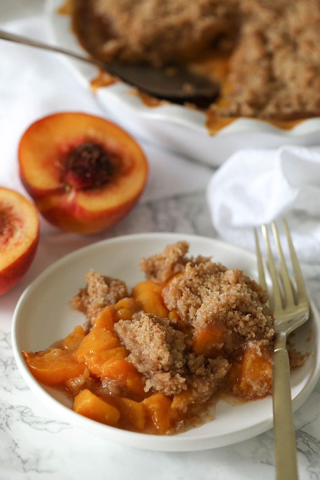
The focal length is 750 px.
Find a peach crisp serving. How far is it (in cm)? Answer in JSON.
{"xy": [162, 344], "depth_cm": 31.8}
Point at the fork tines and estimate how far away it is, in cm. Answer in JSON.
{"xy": [283, 270], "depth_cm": 37.8}
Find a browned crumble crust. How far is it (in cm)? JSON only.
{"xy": [169, 359], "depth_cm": 31.6}
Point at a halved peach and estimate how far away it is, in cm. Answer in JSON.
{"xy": [81, 171], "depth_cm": 41.2}
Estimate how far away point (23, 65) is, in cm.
51.8
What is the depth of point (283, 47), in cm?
48.8
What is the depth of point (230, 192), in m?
0.439
